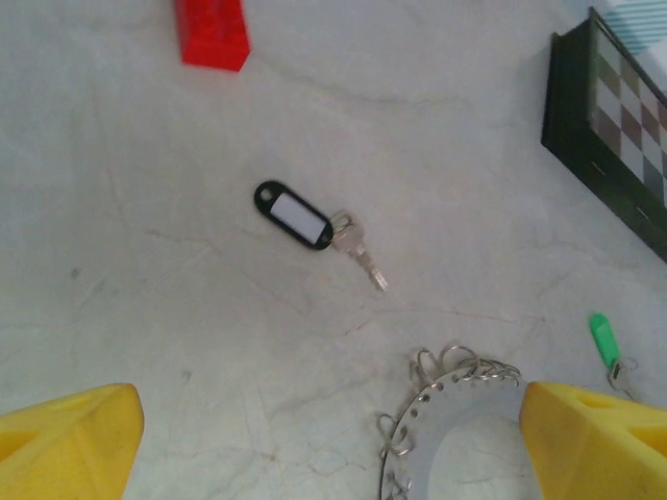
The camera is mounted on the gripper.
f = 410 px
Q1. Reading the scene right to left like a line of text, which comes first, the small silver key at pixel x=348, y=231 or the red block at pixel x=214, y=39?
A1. the small silver key

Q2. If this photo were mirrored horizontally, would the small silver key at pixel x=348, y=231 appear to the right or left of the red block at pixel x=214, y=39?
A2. left

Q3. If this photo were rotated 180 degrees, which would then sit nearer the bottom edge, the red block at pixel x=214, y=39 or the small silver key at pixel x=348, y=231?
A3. the red block

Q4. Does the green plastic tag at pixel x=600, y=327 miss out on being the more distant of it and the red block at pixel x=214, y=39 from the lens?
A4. no

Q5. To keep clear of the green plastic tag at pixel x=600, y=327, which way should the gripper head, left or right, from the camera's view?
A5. left

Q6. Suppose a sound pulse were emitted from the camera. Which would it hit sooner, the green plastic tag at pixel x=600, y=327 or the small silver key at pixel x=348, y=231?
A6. the small silver key

